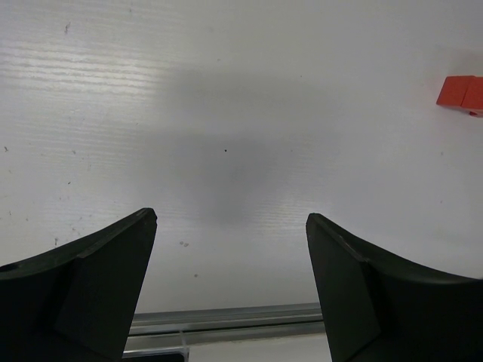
Operator: What's the approach distance from the fingertips to the red-orange block near x=462, y=92?
Robot: 0.175 m
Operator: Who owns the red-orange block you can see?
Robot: Can't tell from the photo
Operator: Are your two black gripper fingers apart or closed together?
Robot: Apart
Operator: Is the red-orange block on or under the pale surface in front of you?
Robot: On
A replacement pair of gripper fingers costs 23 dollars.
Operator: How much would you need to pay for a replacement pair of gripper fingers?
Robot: A replacement pair costs 23 dollars.
